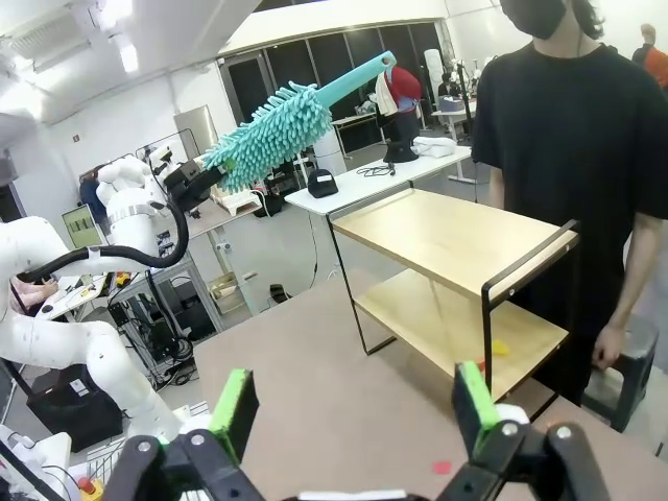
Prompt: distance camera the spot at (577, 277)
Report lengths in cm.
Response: 48.4 cm

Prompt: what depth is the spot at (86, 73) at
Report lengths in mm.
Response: 3401 mm

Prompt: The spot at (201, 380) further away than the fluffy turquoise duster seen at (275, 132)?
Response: Yes

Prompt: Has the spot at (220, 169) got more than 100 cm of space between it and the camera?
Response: No

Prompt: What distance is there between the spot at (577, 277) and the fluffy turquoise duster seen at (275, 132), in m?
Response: 0.554 m

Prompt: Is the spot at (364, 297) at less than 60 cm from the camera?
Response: No

